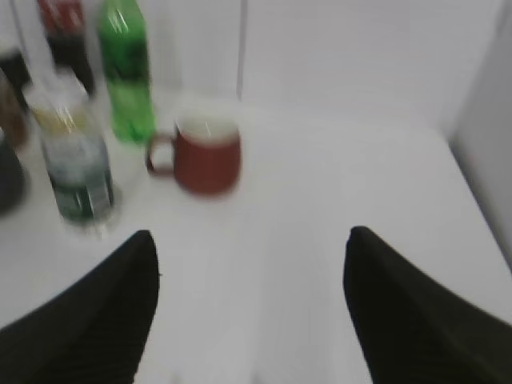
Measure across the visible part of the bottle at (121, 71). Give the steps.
True span ~ 5.4 cm
Edge pixels: (105, 73), (149, 69)
Apparent span = sqrt((149 - 105)**2 + (73 - 69)**2) = 44 px
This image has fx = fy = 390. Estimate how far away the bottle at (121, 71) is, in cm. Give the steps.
Depth = focal length * true span / apparent span = 390 * 5.4 / 44 = 47.9 cm
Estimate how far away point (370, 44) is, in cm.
59.3
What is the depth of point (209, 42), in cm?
63.5
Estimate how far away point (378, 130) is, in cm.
62.0
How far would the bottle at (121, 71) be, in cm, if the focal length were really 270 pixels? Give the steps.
Depth = focal length * true span / apparent span = 270 * 5.4 / 44 = 33.1 cm
